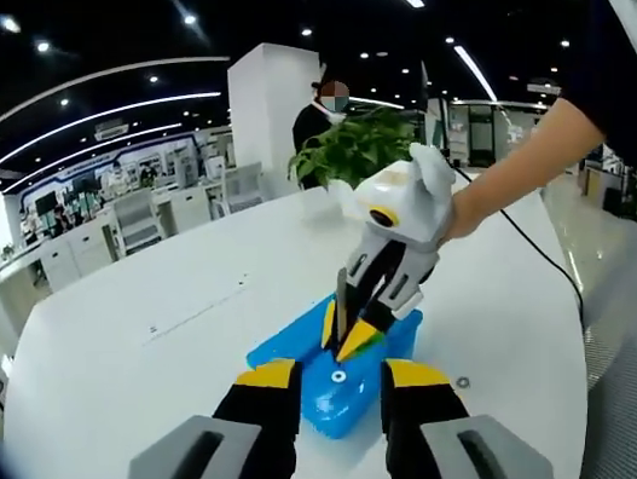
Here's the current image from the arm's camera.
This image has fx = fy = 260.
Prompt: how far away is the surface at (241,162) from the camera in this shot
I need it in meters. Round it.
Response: ~3.6 m

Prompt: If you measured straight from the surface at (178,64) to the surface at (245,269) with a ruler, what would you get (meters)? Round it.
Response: ~4.3 m

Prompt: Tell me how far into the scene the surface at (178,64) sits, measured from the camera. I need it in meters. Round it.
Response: ~2.9 m

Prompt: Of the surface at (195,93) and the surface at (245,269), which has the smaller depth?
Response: the surface at (245,269)

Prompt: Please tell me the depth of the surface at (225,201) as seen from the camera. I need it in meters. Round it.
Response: ~2.5 m

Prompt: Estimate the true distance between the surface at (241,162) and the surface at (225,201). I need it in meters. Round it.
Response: ~1.3 m

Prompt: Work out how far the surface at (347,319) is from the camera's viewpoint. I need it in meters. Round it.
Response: ~0.2 m

